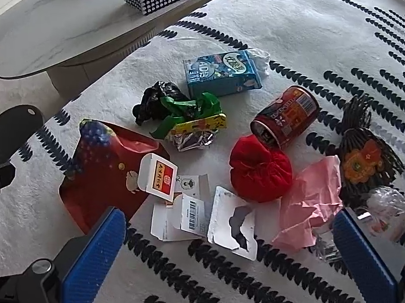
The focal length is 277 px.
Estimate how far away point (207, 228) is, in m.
0.34
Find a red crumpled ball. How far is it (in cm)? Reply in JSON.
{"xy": [261, 171], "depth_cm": 34.7}
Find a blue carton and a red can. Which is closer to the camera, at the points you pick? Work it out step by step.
Blue carton: at (223, 72), depth ≈ 42.7 cm
Red can: at (286, 117), depth ≈ 36.8 cm
Depths: 36.8 < 42.7
Answer: red can
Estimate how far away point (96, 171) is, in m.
0.32
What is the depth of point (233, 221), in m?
0.33
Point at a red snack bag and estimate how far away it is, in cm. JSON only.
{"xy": [104, 171], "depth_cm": 31.9}
